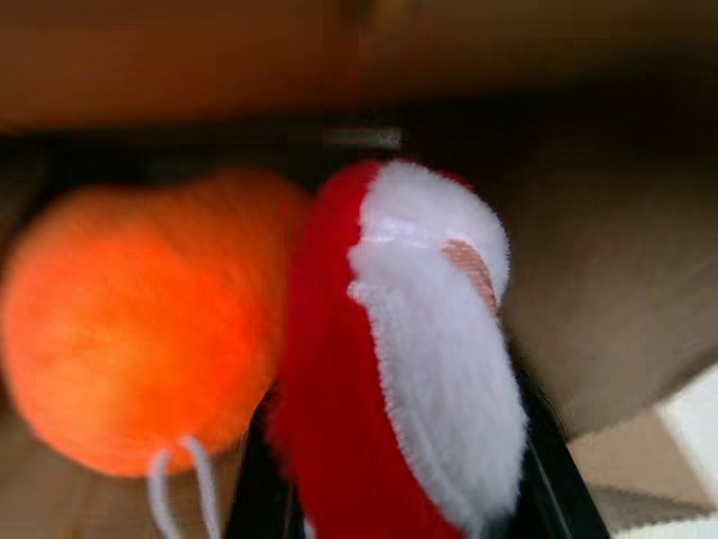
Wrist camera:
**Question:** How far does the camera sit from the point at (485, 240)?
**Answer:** ~7.6 cm

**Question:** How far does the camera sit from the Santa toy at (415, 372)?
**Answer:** ~5.3 cm

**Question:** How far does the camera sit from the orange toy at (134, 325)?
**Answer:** ~9.2 cm

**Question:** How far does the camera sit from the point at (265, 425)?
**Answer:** ~6.2 cm

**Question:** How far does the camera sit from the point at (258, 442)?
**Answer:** ~6.2 cm

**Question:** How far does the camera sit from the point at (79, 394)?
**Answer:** ~9.0 cm

